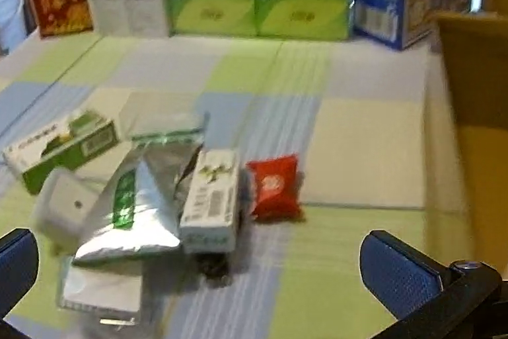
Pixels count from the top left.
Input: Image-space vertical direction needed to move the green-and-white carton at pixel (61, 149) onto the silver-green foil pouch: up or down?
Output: down
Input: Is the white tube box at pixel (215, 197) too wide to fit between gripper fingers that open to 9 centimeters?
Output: no
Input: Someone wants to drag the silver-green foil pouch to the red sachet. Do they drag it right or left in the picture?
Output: right
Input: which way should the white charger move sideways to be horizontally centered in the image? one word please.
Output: right
